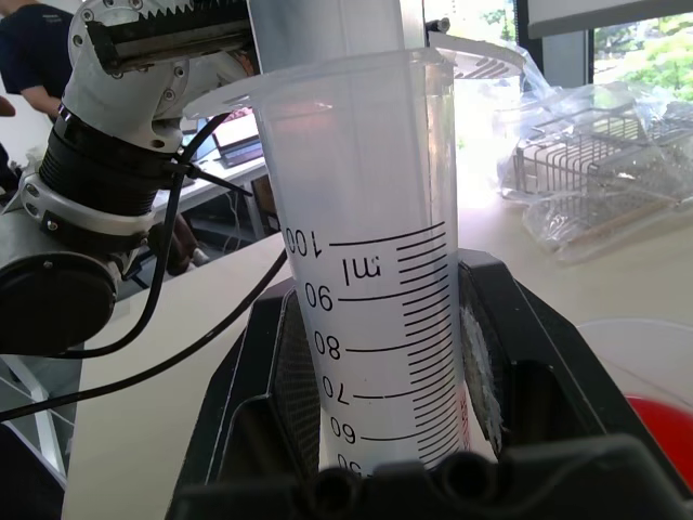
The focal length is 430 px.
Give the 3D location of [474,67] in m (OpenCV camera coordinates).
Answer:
(0.024, -0.034, 0.075)

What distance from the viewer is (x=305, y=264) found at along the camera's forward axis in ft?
0.251

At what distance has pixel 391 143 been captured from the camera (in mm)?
67

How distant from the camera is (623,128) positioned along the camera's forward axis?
44.8 centimetres

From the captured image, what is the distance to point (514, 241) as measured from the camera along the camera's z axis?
493 mm

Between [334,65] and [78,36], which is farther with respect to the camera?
[78,36]

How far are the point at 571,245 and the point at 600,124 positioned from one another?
149 mm

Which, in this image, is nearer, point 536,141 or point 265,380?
point 265,380

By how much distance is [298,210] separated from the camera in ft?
0.242

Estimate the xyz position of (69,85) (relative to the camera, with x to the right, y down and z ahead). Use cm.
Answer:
(-12.4, -8.0, 19.5)

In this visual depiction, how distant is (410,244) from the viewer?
0.235 ft

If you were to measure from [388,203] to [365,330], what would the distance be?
0.023 metres

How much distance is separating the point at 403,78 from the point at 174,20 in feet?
0.180

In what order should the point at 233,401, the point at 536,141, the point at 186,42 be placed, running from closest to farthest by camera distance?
the point at 233,401, the point at 186,42, the point at 536,141

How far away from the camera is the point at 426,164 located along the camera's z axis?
70mm

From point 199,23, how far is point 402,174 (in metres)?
0.057

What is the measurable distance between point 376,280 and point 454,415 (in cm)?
3.8

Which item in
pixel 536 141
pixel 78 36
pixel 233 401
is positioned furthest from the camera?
pixel 536 141

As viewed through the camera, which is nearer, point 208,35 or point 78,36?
point 208,35

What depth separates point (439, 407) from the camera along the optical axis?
0.086m

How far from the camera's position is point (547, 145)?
1.542ft

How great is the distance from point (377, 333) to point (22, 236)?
22.0 centimetres

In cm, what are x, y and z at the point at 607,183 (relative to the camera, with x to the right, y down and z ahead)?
(26.5, -7.6, 42.0)
